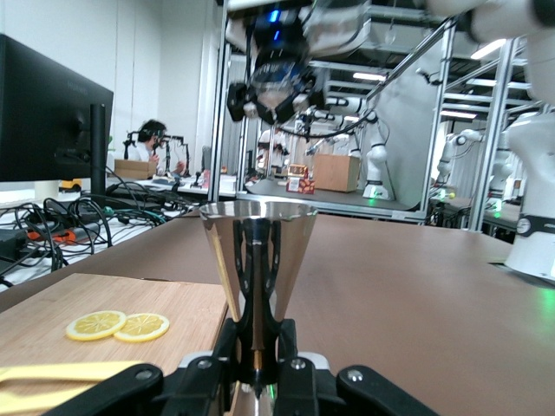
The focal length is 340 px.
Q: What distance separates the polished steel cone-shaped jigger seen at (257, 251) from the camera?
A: 4.4 inches
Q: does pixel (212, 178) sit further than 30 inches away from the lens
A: yes
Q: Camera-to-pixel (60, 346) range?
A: 12.5 inches
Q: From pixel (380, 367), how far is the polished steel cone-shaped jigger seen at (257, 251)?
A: 13.0 inches
